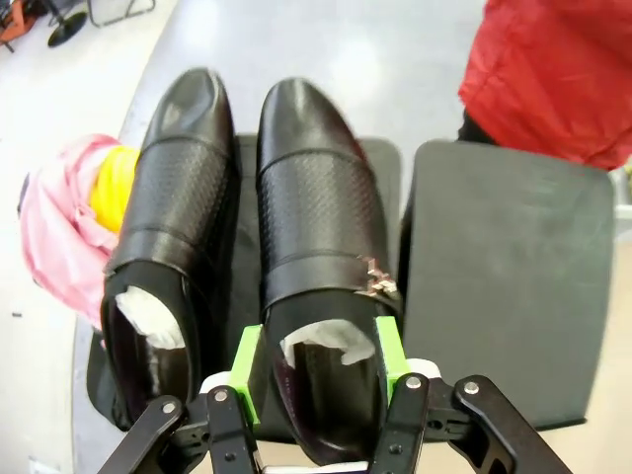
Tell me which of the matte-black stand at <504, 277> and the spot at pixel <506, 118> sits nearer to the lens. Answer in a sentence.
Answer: The matte-black stand at <504, 277> is nearer the lens.
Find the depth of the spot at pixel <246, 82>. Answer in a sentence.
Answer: It's 1551 mm away.
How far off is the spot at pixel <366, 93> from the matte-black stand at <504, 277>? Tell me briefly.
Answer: approx 1425 mm
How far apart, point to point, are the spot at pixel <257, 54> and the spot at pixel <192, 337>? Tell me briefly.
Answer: Somewhere around 1734 mm.
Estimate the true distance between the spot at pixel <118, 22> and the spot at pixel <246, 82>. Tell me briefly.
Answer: About 1203 mm apart.
